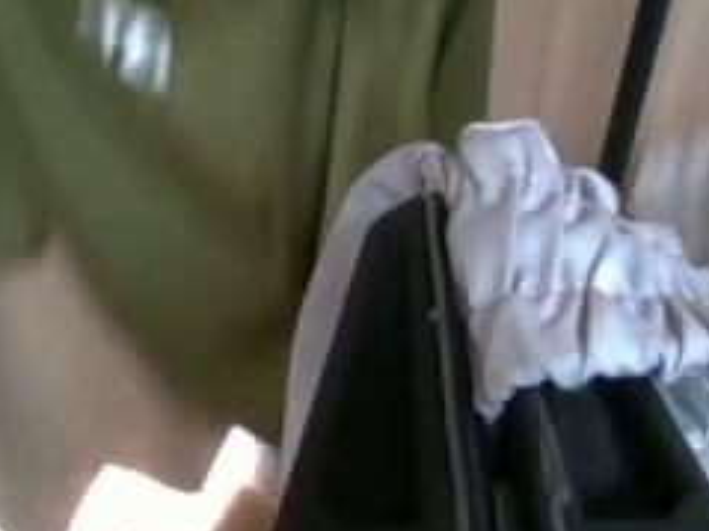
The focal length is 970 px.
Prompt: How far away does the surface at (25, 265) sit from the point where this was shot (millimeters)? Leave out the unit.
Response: 805

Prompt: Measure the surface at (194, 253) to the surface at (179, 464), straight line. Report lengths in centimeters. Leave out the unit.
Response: 53.8

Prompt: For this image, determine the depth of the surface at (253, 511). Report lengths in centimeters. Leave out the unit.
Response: 114.0

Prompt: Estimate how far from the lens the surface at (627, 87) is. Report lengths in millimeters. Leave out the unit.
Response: 920

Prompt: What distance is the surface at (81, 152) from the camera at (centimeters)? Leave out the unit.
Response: 60.0

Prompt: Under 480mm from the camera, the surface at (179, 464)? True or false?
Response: False

